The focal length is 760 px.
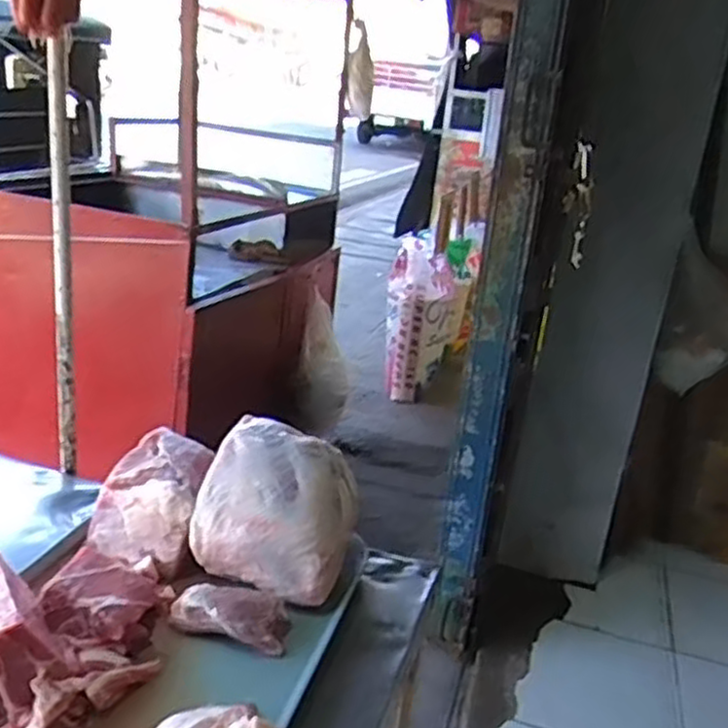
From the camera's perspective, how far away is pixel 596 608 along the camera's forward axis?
199.4cm

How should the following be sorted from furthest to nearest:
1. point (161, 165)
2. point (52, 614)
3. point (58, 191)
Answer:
point (161, 165) > point (58, 191) > point (52, 614)

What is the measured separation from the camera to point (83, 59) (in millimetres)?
2042

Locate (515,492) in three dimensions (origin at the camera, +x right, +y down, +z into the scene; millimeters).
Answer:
(410, 349, 2046)

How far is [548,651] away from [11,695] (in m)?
1.46

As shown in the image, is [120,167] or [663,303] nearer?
[663,303]

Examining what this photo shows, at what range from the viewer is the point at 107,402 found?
63.18 inches

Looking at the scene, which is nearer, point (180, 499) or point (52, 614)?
point (52, 614)

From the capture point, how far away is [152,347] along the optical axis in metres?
1.61

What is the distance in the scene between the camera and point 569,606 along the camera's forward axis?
1.98 metres

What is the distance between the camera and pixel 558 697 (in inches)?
65.85

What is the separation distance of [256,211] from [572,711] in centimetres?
146.9

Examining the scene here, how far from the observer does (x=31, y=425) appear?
1794 mm

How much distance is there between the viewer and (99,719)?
2.186 ft

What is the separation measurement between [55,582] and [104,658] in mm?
89

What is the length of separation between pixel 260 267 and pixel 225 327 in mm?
192

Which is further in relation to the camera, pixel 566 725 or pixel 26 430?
pixel 26 430

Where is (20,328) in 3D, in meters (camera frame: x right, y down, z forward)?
(-0.794, -0.082, 1.750)

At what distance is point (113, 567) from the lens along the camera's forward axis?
787mm

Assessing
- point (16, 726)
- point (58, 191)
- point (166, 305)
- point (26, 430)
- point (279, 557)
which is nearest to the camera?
point (16, 726)

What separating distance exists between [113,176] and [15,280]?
0.61m

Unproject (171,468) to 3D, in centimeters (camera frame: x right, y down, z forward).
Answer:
(-21.6, 11.8, 85.2)

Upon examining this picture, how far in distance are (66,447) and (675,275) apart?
1313mm
